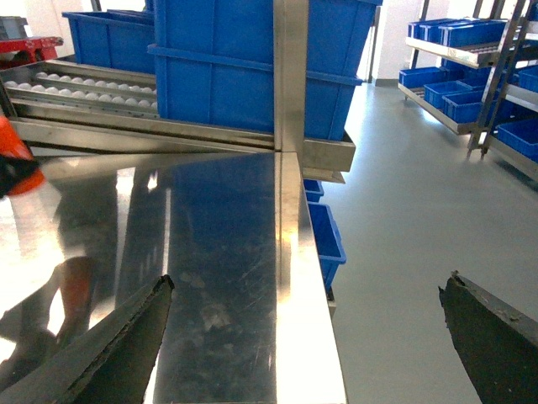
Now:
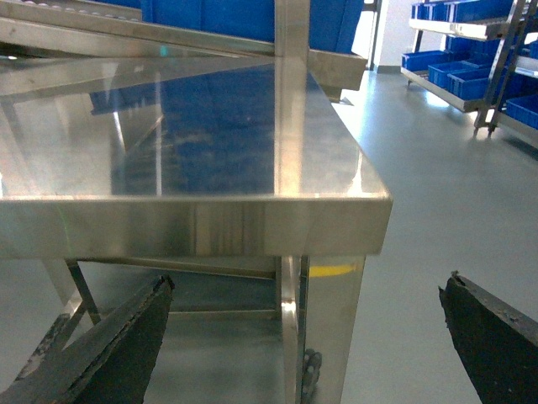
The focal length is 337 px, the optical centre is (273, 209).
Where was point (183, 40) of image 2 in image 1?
[194, 135]
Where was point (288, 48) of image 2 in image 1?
[286, 143]
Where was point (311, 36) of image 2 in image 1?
[306, 124]
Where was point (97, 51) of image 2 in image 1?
[120, 147]
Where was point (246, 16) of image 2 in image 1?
[250, 111]
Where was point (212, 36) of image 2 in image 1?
[219, 131]
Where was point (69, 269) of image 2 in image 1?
hidden
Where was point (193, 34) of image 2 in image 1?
[203, 129]
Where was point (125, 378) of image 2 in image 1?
on the gripper
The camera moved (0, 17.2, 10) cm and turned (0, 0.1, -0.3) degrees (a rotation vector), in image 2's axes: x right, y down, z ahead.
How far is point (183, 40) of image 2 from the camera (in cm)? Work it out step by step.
Match in image 1: (194, 135)
Lens distortion: small
Corrected for the turn = (194, 135) rotated by (0, -0.1, 0.3) degrees = (194, 135)
Parallax in y = 135 - 40 = 95 px
Pixels from centre = 135 - 209 = -74 px
Depth = (focal length * move down - pixels from centre * move ahead) / parallax = (337 * 17.2 - (-74) * 10) / 95 = (5796.4 - (-740)) / 95 = 6536.4 / 95 = 68.8 cm
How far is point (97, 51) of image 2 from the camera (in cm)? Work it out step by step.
Match in image 1: (120, 147)
Lens distortion: small
Corrected for the turn = (120, 147) rotated by (0, -0.1, 0.3) degrees = (120, 146)
Parallax in y = 146 - 51 = 95 px
Pixels from centre = 146 - 209 = -63 px
Depth = (focal length * move down - pixels from centre * move ahead) / parallax = (337 * 17.2 - (-63) * 10) / 95 = (5796.4 - (-630)) / 95 = 6426.4 / 95 = 67.6 cm
